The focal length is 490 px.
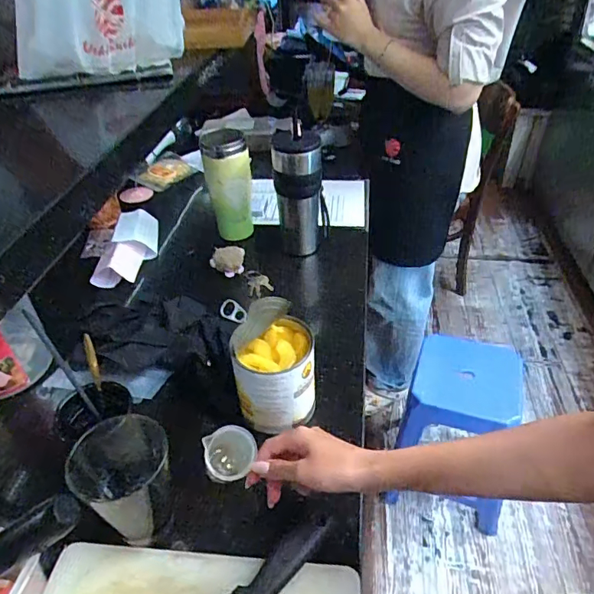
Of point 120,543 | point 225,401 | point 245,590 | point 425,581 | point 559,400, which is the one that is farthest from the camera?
point 559,400

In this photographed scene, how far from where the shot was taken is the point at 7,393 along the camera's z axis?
663 mm

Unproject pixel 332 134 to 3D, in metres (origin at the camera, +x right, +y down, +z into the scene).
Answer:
(0.091, -0.416, 1.245)

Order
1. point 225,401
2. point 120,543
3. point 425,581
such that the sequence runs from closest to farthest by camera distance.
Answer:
point 120,543 < point 225,401 < point 425,581

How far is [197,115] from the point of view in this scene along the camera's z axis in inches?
53.25

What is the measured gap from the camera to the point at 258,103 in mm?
1412

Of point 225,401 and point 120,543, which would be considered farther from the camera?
point 225,401

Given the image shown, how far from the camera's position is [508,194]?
2.454 meters

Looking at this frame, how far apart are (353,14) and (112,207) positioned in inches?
23.63

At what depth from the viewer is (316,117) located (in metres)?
1.391

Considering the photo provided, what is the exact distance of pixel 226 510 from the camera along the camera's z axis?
0.538 meters

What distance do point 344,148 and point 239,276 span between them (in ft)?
1.869

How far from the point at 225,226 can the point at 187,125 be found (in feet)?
1.724

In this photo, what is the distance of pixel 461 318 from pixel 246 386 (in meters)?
1.630

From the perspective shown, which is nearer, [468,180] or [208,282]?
[208,282]

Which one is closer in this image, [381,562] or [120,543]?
[120,543]

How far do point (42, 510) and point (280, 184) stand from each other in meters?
0.574

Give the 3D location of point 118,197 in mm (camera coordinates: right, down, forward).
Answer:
(-383, -214, 1043)

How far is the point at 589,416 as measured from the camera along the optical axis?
401 millimetres

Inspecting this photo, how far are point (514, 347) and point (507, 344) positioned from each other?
30 millimetres

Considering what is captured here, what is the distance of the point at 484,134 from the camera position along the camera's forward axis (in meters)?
1.726

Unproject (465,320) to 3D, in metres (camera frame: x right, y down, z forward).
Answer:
(0.698, 0.097, 2.013)

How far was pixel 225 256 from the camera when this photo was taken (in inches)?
33.86
